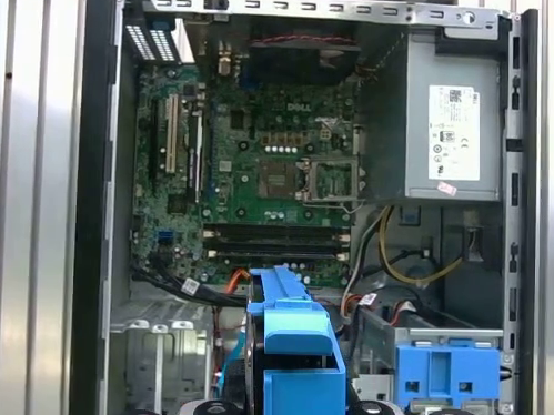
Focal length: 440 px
Checking point <393, 320> against point <21, 9>, the one with less depth is point <393, 320>.
Checking the blue bracket at <443, 373> against point <353, 305>, the one with less depth is the blue bracket at <443, 373>.
Comparing point <194, 384> and point <486, 102>, the smaller distance from the camera belongs to point <486, 102>.
Point <400, 154> sits three hundred seventy-eight millimetres from the camera.
Straight-line distance, the blue bracket at <443, 373> to point <353, 305>: one hundred thirty-one millimetres.
